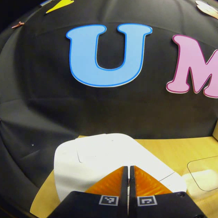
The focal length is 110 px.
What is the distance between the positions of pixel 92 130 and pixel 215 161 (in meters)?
0.67

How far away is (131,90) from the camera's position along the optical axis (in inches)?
17.25

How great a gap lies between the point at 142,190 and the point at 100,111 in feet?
1.45

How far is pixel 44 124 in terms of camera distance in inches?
22.10

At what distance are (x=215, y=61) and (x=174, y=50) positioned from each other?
227 millimetres

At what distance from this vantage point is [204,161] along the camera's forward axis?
30.7 cm

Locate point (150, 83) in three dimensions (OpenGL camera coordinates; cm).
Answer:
(16.1, 12.0, -41.5)

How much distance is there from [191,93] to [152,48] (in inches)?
11.40

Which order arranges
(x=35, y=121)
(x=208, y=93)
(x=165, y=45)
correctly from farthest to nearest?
(x=35, y=121) > (x=208, y=93) > (x=165, y=45)

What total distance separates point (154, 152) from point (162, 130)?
14.3 cm

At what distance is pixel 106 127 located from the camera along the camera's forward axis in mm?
555

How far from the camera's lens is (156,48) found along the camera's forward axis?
341mm

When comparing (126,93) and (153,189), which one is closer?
(153,189)

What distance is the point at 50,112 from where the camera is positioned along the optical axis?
1.738 feet

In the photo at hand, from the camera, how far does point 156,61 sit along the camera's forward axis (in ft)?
1.21

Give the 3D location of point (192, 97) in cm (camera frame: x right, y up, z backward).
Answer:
(38.5, 6.9, -40.8)

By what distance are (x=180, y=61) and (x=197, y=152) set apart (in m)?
0.53

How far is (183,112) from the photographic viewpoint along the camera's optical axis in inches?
17.92

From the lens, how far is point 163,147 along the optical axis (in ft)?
1.63

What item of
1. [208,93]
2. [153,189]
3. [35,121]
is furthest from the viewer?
[35,121]

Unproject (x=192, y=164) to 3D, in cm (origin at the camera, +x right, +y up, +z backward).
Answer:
(34.4, -26.7, -31.5)

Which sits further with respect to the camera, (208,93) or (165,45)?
(208,93)

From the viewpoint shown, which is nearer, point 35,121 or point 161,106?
point 161,106
